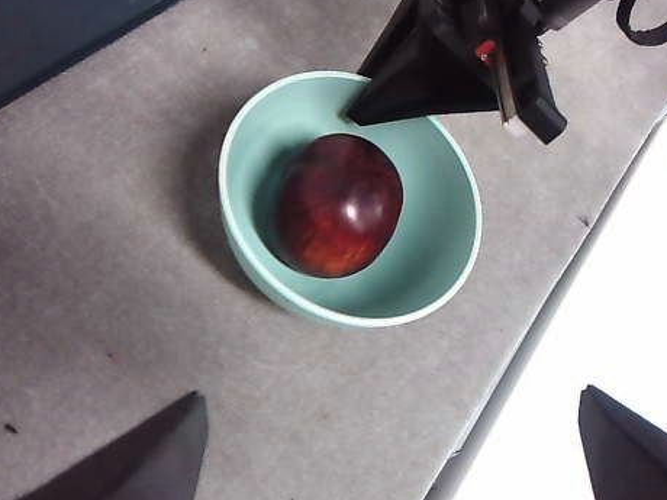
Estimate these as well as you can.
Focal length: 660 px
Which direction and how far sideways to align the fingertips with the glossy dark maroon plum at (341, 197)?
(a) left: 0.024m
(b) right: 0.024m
a
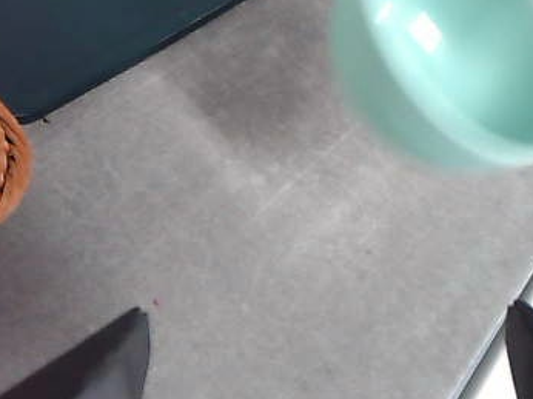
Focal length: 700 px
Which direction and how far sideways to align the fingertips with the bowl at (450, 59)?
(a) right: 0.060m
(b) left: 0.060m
a
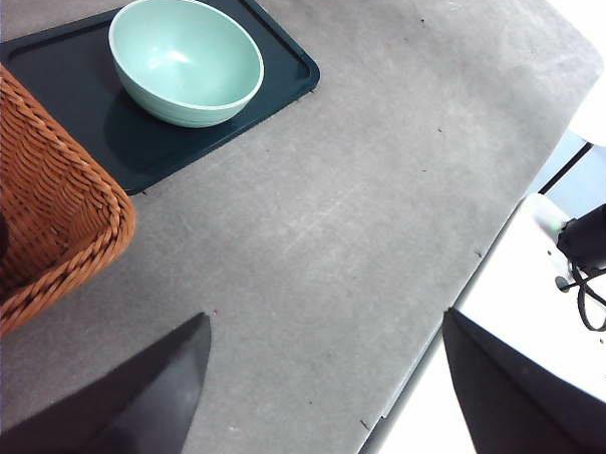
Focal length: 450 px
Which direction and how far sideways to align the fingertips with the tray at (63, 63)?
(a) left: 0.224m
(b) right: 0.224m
a
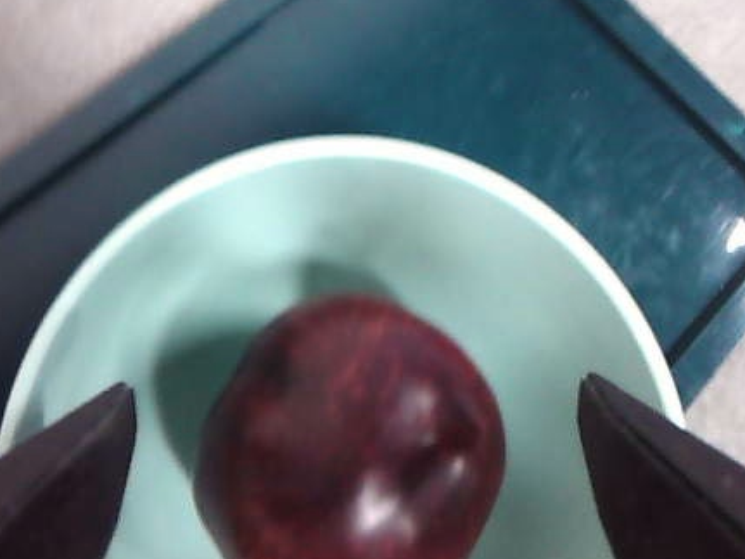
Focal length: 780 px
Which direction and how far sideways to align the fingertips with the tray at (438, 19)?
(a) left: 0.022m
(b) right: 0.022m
b
